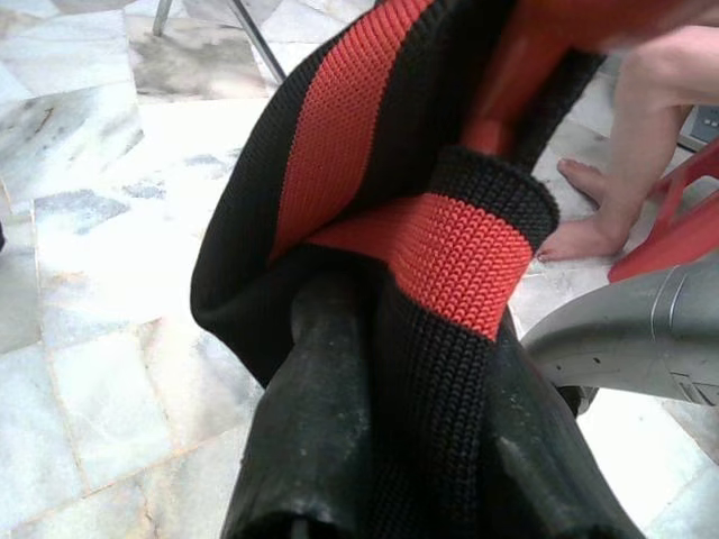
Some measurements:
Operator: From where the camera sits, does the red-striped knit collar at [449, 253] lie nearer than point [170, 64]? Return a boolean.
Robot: true
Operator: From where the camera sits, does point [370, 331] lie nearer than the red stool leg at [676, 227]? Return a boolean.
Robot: true
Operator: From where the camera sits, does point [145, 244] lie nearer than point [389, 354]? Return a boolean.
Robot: false
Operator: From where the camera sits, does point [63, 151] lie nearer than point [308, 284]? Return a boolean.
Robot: false
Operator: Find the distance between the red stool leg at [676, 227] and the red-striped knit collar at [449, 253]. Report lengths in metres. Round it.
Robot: about 0.97 meters
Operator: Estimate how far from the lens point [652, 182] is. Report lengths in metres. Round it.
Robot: about 0.88 meters
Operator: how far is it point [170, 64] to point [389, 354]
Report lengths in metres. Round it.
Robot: about 1.28 meters
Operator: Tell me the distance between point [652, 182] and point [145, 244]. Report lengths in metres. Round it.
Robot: about 1.01 meters
